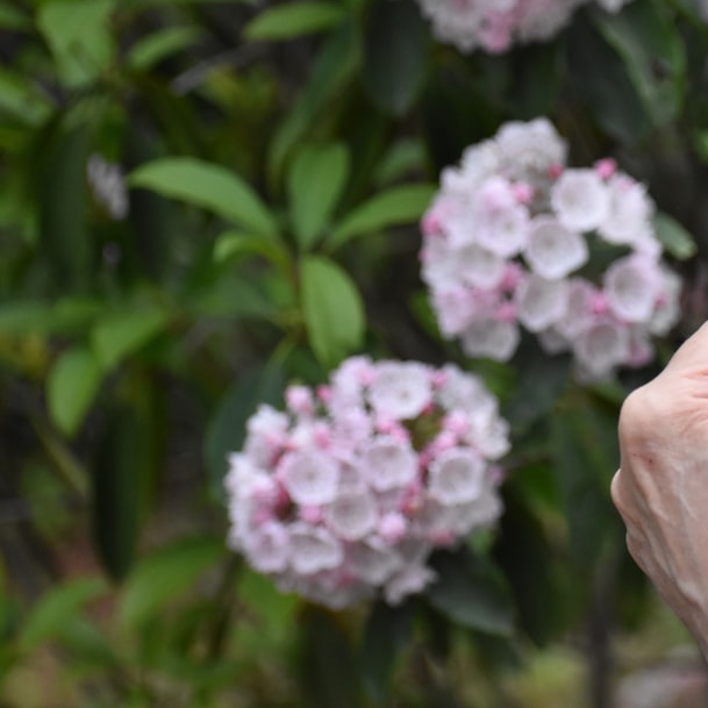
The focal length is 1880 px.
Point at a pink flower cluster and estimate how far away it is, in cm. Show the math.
Pixel: (365, 478)
Edge pixels: (233, 548), (498, 410)
Apparent size = sqrt((498 - 233)**2 + (548 - 410)**2) = 299 px
Real size ~ 10.9 cm
Distance = focal length * real size / apparent size = 1880 * 10.9 / 299 = 68.5 cm
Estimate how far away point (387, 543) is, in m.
0.68
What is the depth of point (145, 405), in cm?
85.4
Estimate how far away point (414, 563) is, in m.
0.69
